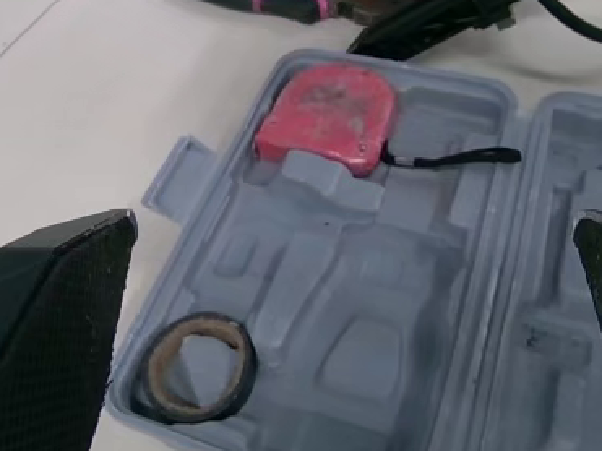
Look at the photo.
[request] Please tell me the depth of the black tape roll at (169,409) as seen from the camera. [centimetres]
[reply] It's 23.1 cm away.
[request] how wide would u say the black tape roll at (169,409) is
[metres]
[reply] Around 0.045 m across.
